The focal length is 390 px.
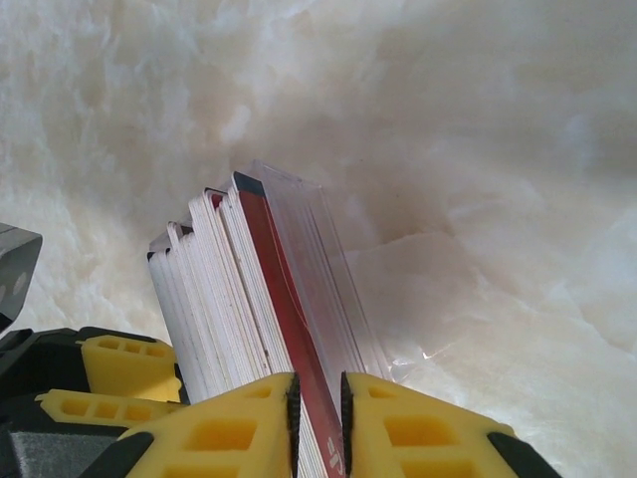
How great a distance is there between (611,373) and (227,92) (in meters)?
0.21

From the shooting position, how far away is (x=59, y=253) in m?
0.35

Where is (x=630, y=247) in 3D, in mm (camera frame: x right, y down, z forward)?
(100, 1, 124)

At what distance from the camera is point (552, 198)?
0.13 metres

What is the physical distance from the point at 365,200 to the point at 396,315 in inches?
2.06

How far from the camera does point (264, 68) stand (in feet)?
0.65

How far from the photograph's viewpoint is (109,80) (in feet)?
0.91

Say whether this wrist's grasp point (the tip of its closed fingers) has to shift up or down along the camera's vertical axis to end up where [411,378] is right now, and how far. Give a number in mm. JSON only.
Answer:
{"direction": "down", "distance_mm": 24}

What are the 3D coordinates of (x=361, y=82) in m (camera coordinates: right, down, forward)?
(0.019, -0.070, 0.169)

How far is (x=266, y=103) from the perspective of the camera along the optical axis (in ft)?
0.65

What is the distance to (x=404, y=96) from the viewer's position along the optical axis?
0.16 meters

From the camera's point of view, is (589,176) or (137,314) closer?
(589,176)

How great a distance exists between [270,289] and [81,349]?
13.2 centimetres

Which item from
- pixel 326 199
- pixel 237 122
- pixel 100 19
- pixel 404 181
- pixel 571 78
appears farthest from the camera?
pixel 100 19

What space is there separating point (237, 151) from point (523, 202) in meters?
0.14

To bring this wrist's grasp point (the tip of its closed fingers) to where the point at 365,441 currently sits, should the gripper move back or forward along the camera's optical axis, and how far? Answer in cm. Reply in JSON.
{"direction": "back", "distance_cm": 3.2}

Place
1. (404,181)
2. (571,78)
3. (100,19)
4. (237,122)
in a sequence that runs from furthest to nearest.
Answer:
(100,19)
(237,122)
(404,181)
(571,78)

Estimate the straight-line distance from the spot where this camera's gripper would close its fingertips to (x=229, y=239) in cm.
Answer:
5.7

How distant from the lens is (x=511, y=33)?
5.32 inches

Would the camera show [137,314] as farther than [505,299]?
Yes

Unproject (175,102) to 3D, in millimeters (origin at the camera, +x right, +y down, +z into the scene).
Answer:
(-88, -87, 239)

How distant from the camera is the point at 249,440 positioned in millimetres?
66

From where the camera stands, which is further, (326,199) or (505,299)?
(326,199)

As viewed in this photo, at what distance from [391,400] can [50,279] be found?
402mm

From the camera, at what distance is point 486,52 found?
5.52 inches

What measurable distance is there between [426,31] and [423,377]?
142mm

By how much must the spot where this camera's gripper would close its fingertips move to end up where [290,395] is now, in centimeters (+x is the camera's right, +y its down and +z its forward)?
(-0.7, -0.3, -1.0)
